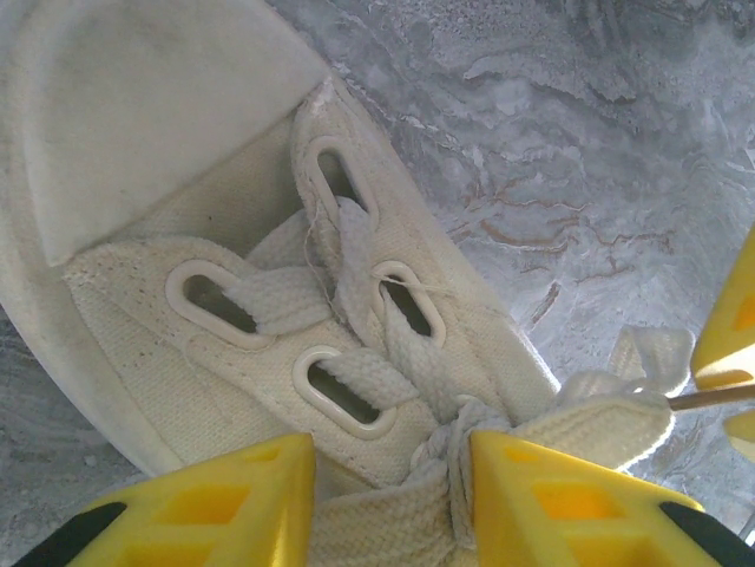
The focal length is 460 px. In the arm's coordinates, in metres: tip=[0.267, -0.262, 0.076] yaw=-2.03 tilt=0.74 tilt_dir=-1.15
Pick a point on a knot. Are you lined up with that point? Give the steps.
Knot: pixel (472, 427)
Where the gripper would land if it went straight down: (389, 458)
Gap right in the picture: about 0.013 m
Gap up in the picture: about 0.006 m
Picture right, in the arm's axes = (cos(yaw), sin(yaw)) = (cos(-2.03), sin(-2.03)) = (-0.443, -0.896)
Picture up, in the arm's axes = (-sin(yaw), cos(yaw)) = (0.896, -0.443)
Move = gap right * picture right + gap up * picture up = 0.013 * (-0.443, -0.896) + 0.006 * (0.896, -0.443) = (0.000, -0.014) m
Target = tip + move = (0.267, -0.262) + (0.000, -0.014) = (0.267, -0.276) m
Length of the move = sqrt(0.000^2 + (-0.014)^2) = 0.014 m
Lined up (within 0.02 m)? 0.014 < 0.02, so yes
